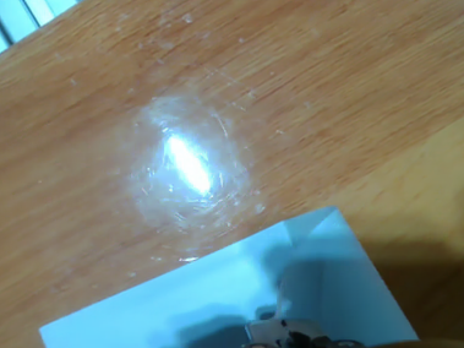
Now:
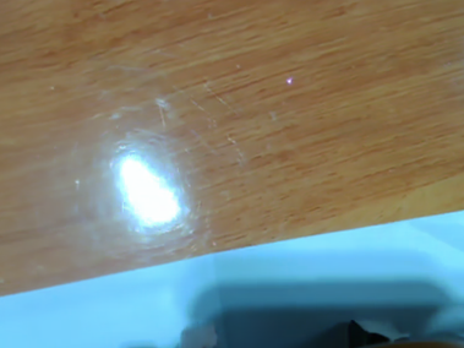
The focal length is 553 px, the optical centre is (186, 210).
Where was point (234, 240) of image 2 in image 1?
[298, 207]
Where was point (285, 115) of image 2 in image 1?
[317, 102]
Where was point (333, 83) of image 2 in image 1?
[349, 68]
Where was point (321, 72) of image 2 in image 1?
[337, 62]
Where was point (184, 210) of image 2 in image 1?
[254, 193]
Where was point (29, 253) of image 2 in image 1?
[149, 250]
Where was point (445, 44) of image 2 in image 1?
[432, 14]
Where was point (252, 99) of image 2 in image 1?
[288, 96]
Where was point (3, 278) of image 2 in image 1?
[134, 273]
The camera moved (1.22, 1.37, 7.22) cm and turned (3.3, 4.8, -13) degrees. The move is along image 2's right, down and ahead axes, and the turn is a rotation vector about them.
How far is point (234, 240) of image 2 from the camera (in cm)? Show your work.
In image 1: (298, 207)
Lens distortion: small
With the camera's turn undone = (298, 207) rotated by (-3.3, -4.8, 13) degrees = (245, 258)
Parallax in y = 258 - 240 = 18 px
Pixels from centre = 258 - 210 = 48 px
Depth = (focal length * move down - pixels from centre * move ahead) / parallax = (553 * 1.37 - 48 * 7.22) / 18 = (757.61 - 346.56) / 18 = 411.05 / 18 = 22.8 cm
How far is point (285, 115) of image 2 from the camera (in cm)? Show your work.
In image 1: (317, 102)
Lens distortion: small
With the camera's turn undone = (317, 102) rotated by (-3.3, -4.8, 13) degrees = (285, 162)
Parallax in y = 162 - 115 = 47 px
Pixels from centre = 162 - 210 = -48 px
Depth = (focal length * move down - pixels from centre * move ahead) / parallax = (553 * 1.37 - (-48) * 7.22) / 47 = (757.61 - (-346.56)) / 47 = 1104.17 / 47 = 23.5 cm
